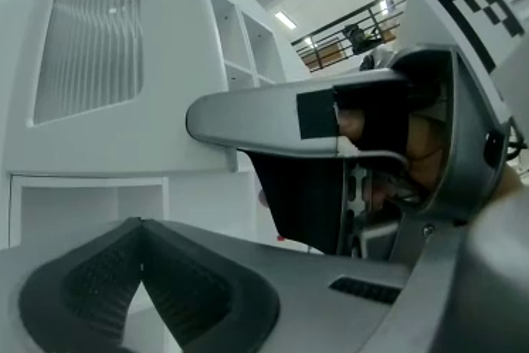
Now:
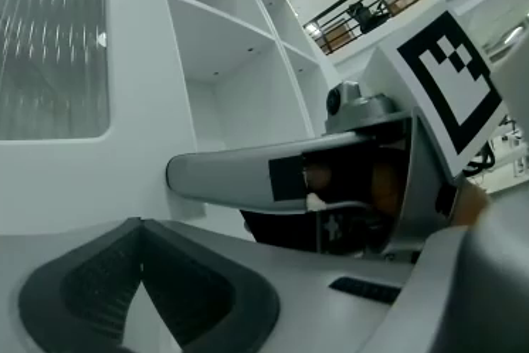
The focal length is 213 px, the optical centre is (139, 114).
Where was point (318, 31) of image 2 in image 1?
[312, 46]
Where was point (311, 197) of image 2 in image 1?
moved
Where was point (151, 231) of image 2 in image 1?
on the gripper
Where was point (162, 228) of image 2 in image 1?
on the gripper
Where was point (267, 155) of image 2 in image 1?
moved
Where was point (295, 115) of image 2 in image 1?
hidden
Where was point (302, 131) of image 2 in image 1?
hidden
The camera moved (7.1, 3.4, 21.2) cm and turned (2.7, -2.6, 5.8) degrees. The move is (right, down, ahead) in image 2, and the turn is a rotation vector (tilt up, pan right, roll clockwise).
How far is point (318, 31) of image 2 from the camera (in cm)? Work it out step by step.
Match in image 1: (312, 46)
Lens distortion: too large to triangulate
Depth by eye ~ 338.2 cm
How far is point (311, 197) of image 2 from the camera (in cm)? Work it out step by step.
Match in image 1: it moved, so can't triangulate
Depth by eye ~ 7.5 cm
